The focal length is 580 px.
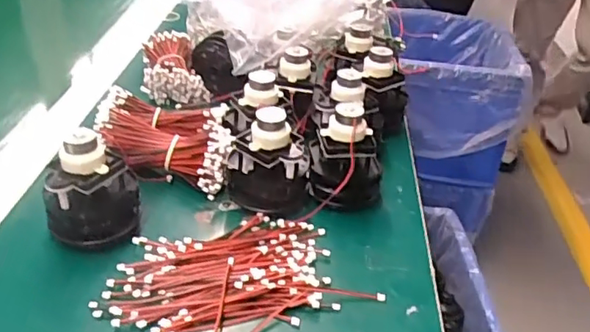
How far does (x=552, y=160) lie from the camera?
207.9 cm

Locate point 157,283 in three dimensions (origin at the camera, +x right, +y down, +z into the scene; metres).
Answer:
(-0.097, 0.082, 0.408)

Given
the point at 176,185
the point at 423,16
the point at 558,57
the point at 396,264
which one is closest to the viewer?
the point at 396,264

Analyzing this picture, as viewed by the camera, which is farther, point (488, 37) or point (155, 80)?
point (488, 37)

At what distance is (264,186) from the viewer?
0.481m

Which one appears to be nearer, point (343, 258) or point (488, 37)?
point (343, 258)

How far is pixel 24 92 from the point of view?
5.182 feet

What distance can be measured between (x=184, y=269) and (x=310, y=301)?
92 mm

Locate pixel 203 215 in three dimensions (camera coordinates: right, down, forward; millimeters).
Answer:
(-76, 41, 486)

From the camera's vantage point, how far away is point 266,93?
0.527 meters

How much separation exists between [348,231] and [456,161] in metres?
0.902

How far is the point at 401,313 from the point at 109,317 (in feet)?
0.654

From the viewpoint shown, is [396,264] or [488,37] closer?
[396,264]

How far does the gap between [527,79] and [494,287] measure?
55.5 cm

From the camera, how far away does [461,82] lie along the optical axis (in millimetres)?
1246

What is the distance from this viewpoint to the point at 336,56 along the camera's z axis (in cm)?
67.0

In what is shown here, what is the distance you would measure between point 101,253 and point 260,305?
132mm

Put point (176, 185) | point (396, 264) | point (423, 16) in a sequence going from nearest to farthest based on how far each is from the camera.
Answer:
point (396, 264), point (176, 185), point (423, 16)

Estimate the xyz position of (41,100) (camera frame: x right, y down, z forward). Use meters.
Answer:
(-0.698, -0.179, 1.600)

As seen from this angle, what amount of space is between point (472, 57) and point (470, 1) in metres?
0.429

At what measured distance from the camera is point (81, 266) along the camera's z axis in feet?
1.419

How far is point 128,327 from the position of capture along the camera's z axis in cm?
38.2

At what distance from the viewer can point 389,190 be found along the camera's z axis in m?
0.539
